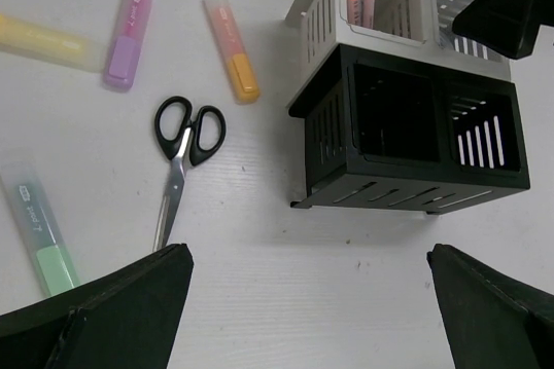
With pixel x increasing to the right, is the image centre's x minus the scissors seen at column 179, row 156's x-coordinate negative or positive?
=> Positive
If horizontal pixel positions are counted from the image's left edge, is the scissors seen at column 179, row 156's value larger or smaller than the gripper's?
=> Smaller
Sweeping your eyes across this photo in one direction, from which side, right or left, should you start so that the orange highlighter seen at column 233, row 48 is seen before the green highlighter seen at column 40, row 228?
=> Right
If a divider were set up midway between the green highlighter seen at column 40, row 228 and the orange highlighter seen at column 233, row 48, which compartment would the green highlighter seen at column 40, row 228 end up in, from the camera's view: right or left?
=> Left
